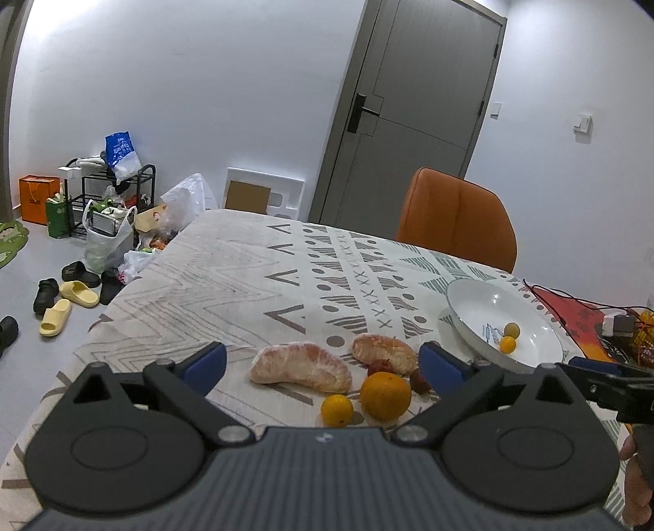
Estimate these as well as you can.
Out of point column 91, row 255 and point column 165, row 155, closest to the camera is point column 91, row 255.
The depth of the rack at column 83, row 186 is 1.5 m.
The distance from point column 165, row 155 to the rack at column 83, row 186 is 0.7 m.
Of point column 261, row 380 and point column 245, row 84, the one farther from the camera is point column 245, row 84.
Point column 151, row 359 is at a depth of 0.2 m.
